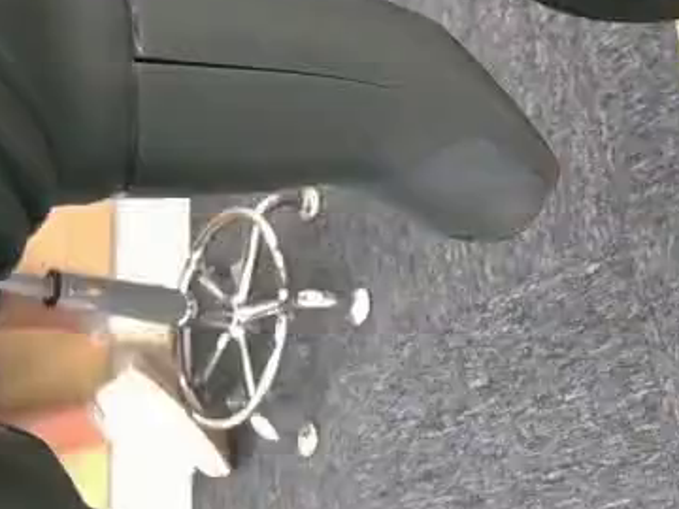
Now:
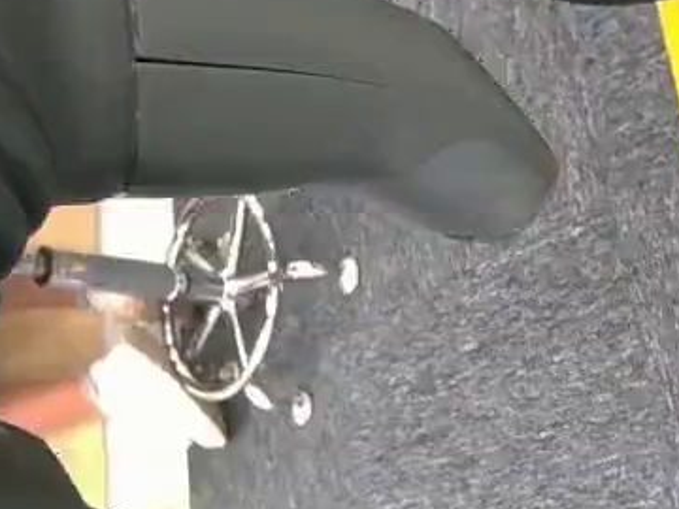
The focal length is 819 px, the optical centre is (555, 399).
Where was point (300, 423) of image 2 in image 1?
[306, 455]
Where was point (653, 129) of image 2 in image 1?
[673, 165]
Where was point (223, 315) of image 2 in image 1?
[232, 342]
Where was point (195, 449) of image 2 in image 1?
[199, 478]
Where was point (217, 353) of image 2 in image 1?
[225, 381]
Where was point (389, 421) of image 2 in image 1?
[395, 455]
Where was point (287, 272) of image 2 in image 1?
[297, 301]
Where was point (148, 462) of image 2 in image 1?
[151, 490]
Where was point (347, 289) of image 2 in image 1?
[358, 320]
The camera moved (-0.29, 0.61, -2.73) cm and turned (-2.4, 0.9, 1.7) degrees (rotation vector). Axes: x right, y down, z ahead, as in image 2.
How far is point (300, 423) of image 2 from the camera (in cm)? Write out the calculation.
Same point in image 1: (306, 455)
Lens distortion: small
Without the rotation = (306, 455) rotated by (2.4, -0.9, -1.7) degrees = (294, 428)
Shift in x = 294 - 300 = -6 px, too small to triangulate
Depth ≈ 118.6 cm
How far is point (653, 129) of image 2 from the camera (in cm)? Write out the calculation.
Same point in image 1: (673, 165)
Lens distortion: small
Without the rotation = (673, 165) rotated by (2.4, -0.9, -1.7) degrees = (654, 125)
Shift in y = 125 - 129 = -4 px, too small to triangulate
Depth ≈ 82.9 cm
